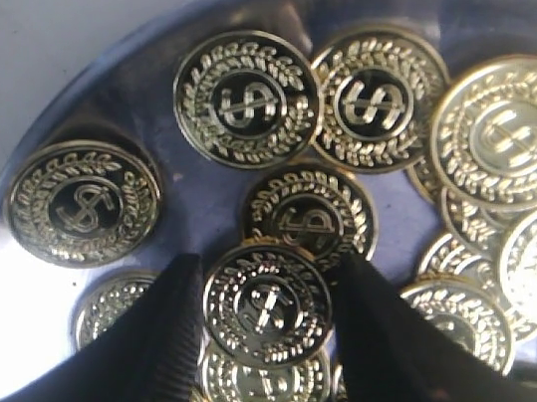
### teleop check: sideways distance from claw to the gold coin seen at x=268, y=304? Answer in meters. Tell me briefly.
0.001 m to the left, approximately.

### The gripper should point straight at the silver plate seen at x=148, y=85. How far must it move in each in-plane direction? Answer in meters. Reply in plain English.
0.028 m to the left and 0.049 m up, then it's aligned.

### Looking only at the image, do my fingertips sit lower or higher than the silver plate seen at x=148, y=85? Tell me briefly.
The fingertips are lower in the image.

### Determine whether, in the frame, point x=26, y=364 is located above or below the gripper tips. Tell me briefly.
Point x=26, y=364 appears below the gripper tips in the frame.

